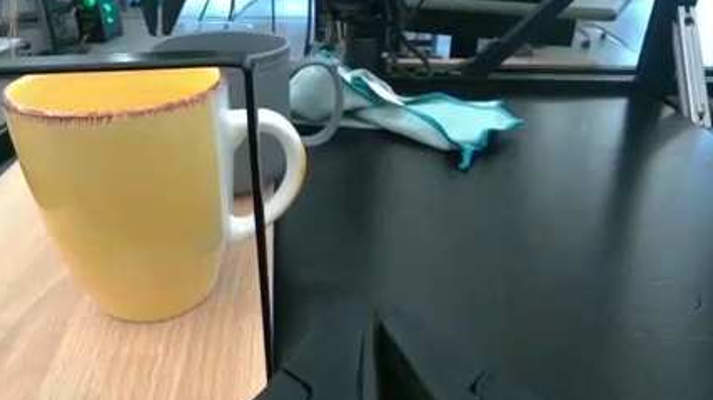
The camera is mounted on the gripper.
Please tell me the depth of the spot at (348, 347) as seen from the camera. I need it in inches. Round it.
3 inches

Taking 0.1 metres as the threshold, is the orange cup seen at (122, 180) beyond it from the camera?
Yep

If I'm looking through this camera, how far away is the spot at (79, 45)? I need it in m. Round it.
3.58 metres

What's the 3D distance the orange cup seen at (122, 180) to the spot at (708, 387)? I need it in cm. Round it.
29 centimetres

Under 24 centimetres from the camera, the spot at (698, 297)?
Nope

